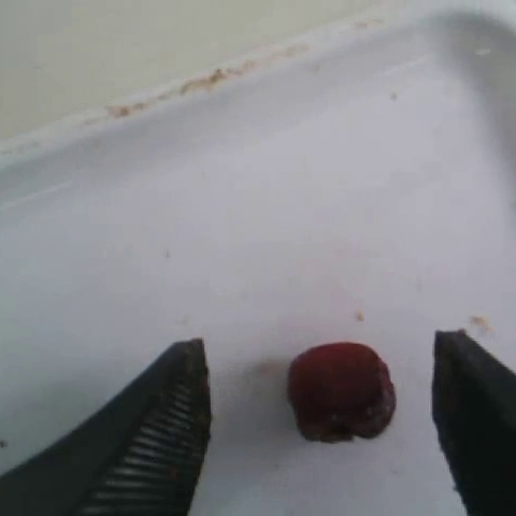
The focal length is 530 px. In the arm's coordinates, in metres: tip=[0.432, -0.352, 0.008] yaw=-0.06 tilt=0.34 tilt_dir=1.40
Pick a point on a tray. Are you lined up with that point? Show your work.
Tray: pixel (383, 180)
Spot straight below the gripper: (316, 366)
Gap right in the image ≈ 0.019 m
Gap up in the image ≈ 0.046 m
Image right, in the arm's axes = (cos(yaw), sin(yaw)) = (cos(-0.06), sin(-0.06)) = (0.998, -0.060)
Image up, in the arm's axes = (-sin(yaw), cos(yaw)) = (0.060, 0.998)
Move = gap right × image right + gap up × image up = 0.019 × (0.998, -0.060) + 0.046 × (0.060, 0.998) = (0.022, 0.045) m
Target = tip + move = (0.432, -0.352) + (0.022, 0.045) = (0.454, -0.307) m
Distance to move = √(0.022² + 0.045²) = 0.050 m
Lined up (within 0.02 m)? 0.050 ≥ 0.02, so no
